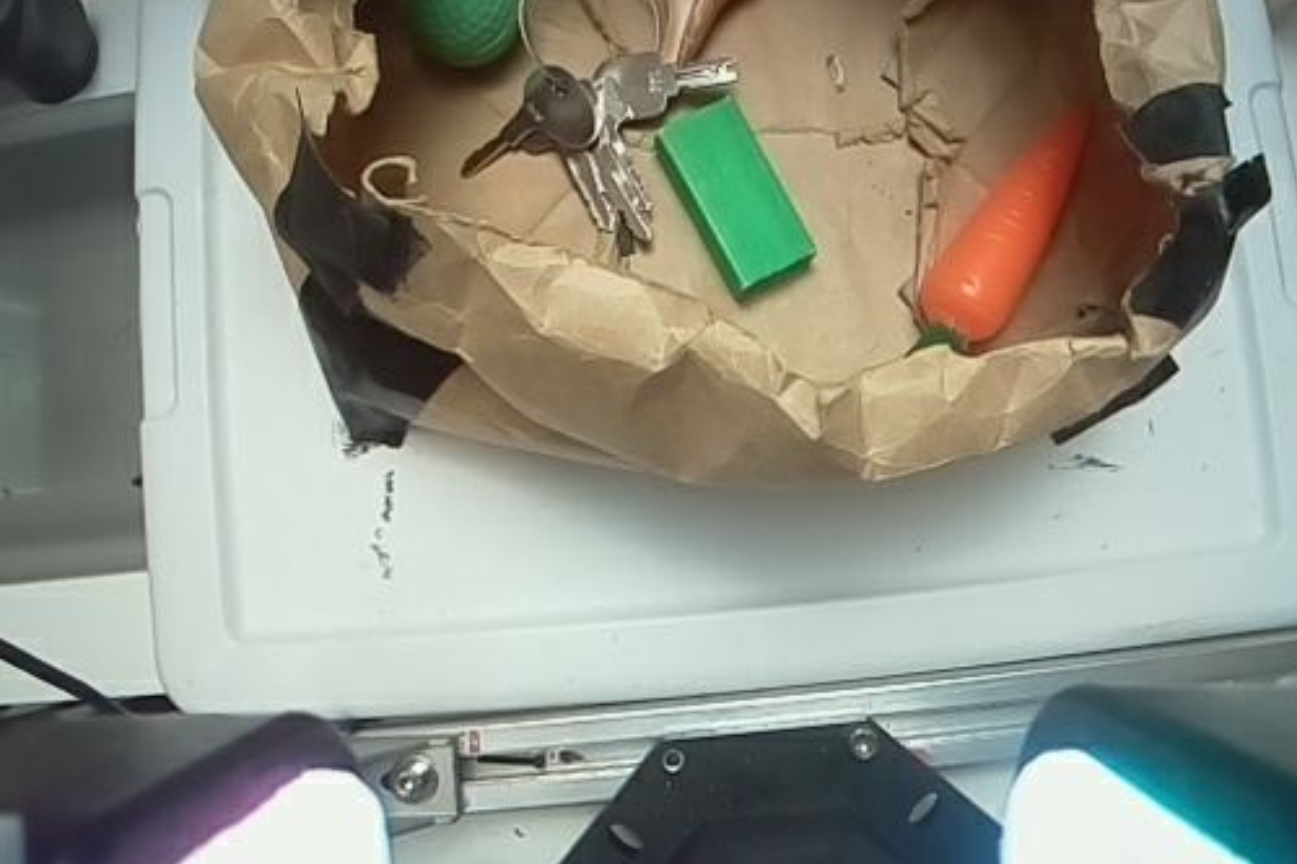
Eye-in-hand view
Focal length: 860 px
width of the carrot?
2.3 cm

